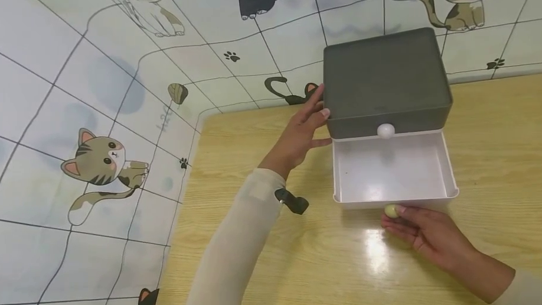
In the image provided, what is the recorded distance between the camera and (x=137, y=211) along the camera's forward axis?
2.018ft

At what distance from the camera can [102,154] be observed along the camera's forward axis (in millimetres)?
551

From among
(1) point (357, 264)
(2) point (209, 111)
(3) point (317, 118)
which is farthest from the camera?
(2) point (209, 111)

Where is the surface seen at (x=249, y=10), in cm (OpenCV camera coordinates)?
(-3.8, -28.8, 53.2)

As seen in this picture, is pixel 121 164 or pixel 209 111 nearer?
pixel 121 164

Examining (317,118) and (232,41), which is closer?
(317,118)

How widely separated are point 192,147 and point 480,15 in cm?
73.8

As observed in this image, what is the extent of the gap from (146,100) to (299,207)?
1.457 feet

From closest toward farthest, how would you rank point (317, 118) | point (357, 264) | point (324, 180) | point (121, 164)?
1. point (317, 118)
2. point (357, 264)
3. point (121, 164)
4. point (324, 180)

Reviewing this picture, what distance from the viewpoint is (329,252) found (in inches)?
21.64

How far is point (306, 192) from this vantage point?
642 mm

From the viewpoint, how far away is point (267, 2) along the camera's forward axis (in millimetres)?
524

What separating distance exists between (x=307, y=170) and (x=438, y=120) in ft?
1.02

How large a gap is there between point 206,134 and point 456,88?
66.7 centimetres

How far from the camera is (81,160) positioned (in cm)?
51.4

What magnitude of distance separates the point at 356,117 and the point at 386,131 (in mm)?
56

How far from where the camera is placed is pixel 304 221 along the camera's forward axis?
1.979 ft

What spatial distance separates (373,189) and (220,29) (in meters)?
0.45

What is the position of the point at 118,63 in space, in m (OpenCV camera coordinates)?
(-0.300, -0.194, 0.590)

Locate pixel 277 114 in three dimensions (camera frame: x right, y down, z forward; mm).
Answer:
(19, -118, 796)

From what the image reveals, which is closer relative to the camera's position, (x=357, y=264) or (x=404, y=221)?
(x=404, y=221)

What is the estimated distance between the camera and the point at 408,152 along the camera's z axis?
0.52 metres

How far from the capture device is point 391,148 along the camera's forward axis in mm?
537
